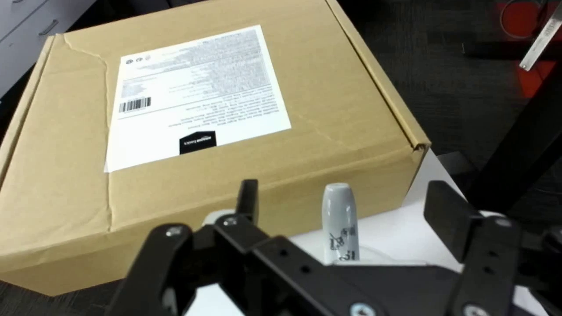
What's the depth of the spot at (344, 299) in this frame?
Answer:
About 73 mm from the camera.
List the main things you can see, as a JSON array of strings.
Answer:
["cardboard box", "white label", "grey marker-like object", "white surface", "black gripper", "dark floor"]
How far from the camera would you say the brown cardboard box seen at (307, 57) is?
Answer:
278 mm from the camera.
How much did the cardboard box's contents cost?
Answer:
I can't tell from the photo what the contents cost.
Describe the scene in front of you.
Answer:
A large brown cardboard box with a white printed label sits on a white surface. A grey, marker-like object with dark lettering stands upright in front of it, near the black jaws of your gripper. The floor behind is dark, with something red in the upper right corner.
